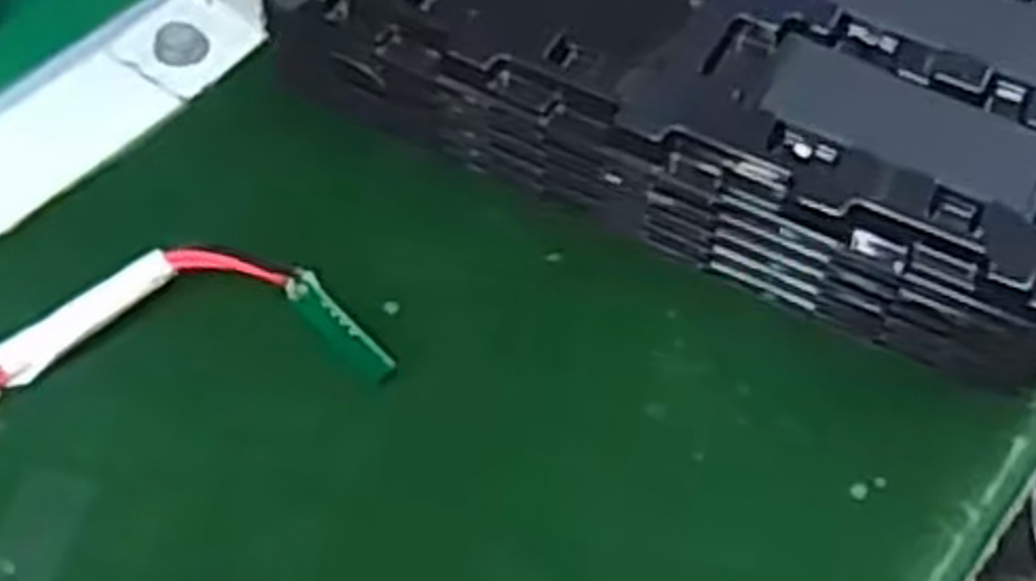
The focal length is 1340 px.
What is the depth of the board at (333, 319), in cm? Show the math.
Edges: (291, 277), (388, 379)
Actual size: about 4.2 cm
Apparent size = sqrt((388 - 291)^2 + (379 - 277)^2) = 141 px
Depth = focal length * actual size / apparent size = 1340 * 4.2 / 141 = 39.9 cm
